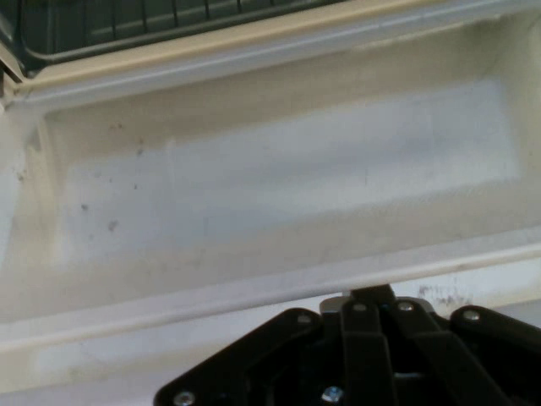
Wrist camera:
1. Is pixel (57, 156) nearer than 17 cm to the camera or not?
nope
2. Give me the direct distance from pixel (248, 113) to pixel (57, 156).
The distance is about 15.0 cm.
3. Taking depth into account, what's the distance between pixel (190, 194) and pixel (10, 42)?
Roughly 16.8 cm.
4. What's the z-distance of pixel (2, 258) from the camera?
Close to 37.0 cm.
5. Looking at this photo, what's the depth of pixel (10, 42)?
The depth is 36.7 cm.
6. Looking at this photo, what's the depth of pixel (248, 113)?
Depth: 38.5 cm.
